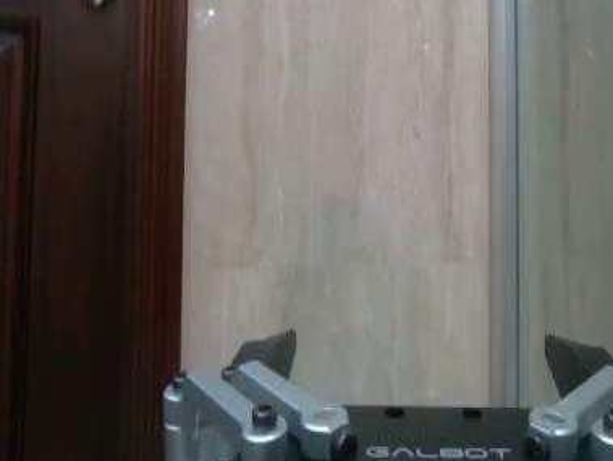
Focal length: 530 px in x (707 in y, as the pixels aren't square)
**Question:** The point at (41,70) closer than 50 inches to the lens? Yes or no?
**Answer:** Yes.

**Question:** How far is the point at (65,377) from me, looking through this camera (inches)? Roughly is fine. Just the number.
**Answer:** 32

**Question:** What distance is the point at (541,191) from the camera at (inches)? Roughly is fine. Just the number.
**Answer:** 35

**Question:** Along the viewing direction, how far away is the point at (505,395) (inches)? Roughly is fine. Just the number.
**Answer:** 34

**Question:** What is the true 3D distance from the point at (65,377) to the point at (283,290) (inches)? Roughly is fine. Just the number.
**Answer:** 12

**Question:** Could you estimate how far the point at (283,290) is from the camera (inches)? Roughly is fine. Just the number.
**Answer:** 31

